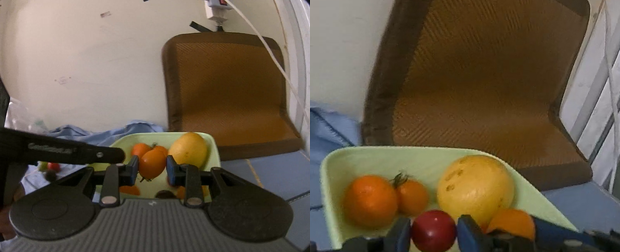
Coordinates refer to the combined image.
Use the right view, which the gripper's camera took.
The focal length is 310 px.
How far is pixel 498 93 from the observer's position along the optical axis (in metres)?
0.43

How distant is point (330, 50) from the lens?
28.8 cm

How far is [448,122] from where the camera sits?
396mm

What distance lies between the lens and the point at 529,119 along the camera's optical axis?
1.646 feet

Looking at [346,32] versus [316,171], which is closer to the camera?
[316,171]

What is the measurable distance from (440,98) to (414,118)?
41 mm

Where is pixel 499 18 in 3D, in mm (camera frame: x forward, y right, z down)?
(363, 45, -133)

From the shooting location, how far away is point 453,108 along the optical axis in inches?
15.62

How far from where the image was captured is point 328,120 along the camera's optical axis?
1.016ft

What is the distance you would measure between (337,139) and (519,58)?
26.5cm

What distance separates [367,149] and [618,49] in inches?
20.10

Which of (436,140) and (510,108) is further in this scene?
(510,108)

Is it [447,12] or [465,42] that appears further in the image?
[465,42]

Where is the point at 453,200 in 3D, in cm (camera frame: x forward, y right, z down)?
(23.4, -0.9, 5.8)

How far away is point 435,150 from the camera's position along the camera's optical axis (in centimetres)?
26.8

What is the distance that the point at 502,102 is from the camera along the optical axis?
448mm

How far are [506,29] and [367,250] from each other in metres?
0.34
